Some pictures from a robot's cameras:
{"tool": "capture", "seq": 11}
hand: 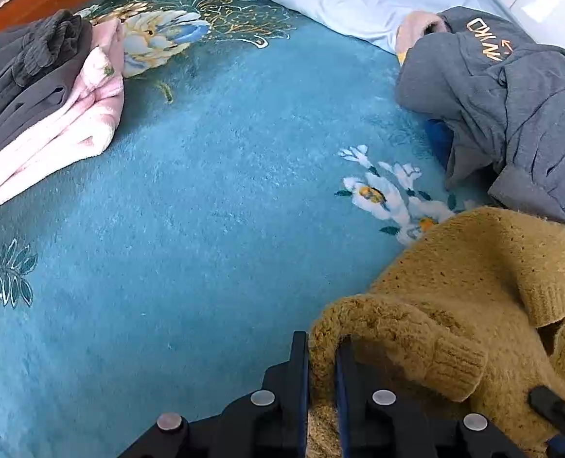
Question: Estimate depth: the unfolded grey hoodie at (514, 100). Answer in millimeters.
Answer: 218

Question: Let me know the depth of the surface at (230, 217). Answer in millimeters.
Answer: 240

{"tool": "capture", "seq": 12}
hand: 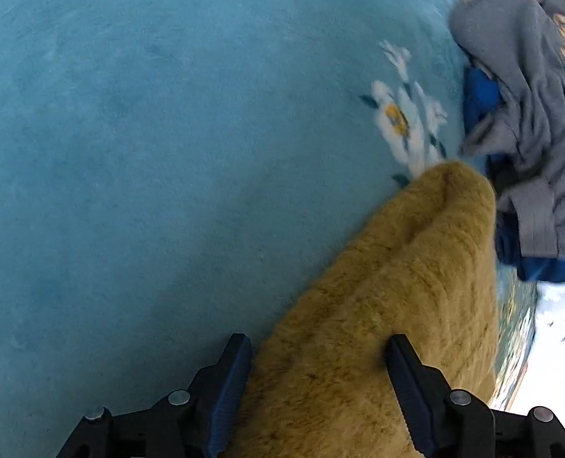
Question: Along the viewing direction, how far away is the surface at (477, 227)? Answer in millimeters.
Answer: 136

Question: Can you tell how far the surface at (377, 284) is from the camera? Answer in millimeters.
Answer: 115

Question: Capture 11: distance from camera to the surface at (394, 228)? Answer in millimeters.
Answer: 258

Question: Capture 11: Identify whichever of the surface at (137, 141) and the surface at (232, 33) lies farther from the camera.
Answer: surface at (232, 33)

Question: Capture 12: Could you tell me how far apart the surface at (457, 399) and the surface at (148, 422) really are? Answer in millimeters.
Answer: 88

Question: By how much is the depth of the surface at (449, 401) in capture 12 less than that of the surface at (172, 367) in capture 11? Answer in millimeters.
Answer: 117

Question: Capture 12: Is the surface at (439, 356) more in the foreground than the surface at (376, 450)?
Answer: no

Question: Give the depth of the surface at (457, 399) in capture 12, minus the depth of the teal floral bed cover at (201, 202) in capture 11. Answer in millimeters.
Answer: -177

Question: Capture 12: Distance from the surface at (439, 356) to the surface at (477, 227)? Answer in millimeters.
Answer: 72

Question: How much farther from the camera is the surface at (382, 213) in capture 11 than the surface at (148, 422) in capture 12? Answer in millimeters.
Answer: 200

